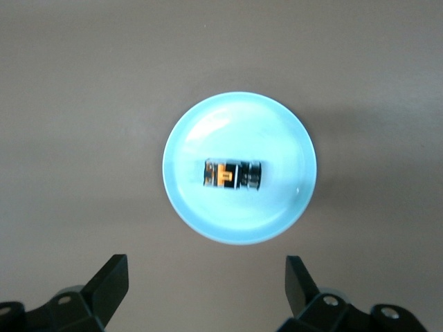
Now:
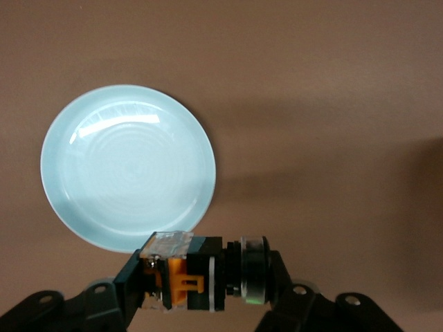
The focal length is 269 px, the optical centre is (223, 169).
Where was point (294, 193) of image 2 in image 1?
[393, 200]
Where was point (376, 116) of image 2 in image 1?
out of view
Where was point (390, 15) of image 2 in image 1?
out of view
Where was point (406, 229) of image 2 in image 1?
out of view
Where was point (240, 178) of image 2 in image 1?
[337, 182]
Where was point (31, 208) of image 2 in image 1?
[149, 196]
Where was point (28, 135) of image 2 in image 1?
[152, 135]
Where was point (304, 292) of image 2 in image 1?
on the gripper
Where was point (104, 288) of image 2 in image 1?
on the gripper
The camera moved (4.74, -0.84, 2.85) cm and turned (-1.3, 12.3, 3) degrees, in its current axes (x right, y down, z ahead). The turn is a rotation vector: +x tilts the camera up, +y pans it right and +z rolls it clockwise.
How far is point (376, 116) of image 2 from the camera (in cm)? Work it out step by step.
In image 1: out of view, so can't triangulate
Depth ≈ 32.8 cm
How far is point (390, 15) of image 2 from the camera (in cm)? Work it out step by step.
In image 1: out of view, so can't triangulate
Depth ≈ 30.8 cm
